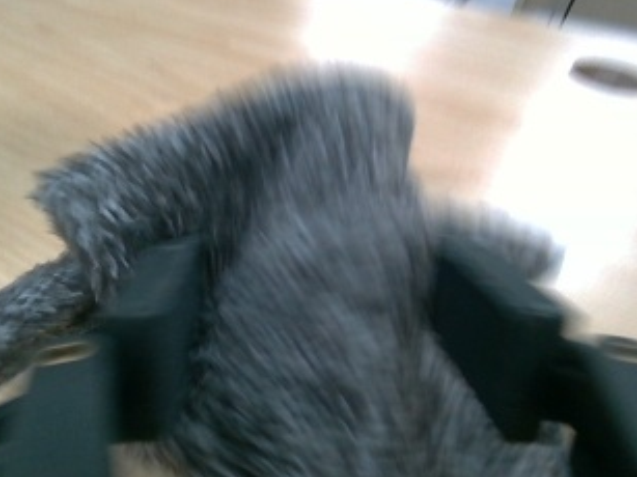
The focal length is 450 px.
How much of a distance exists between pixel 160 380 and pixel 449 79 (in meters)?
0.298

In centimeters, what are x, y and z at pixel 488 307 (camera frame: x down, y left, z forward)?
(1.2, -2.9, 8.0)

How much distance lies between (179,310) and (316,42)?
0.310 m

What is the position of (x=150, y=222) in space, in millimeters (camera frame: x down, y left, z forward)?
(-4, 41, 107)

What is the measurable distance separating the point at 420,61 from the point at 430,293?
27.0 cm

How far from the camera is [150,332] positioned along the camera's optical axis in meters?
0.066

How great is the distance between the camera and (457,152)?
25.0 cm

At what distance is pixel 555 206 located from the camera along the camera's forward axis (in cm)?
22.4

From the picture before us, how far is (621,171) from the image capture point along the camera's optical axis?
24.9 centimetres

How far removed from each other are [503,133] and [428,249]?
194 mm

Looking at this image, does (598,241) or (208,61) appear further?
(208,61)

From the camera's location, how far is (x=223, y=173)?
112mm

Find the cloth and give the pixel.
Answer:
(297,179)

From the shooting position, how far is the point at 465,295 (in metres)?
0.088

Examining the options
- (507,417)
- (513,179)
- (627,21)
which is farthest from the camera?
(627,21)

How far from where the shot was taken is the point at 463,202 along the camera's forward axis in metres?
0.221

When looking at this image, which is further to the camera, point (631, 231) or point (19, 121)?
point (19, 121)

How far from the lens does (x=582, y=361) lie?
0.226 ft
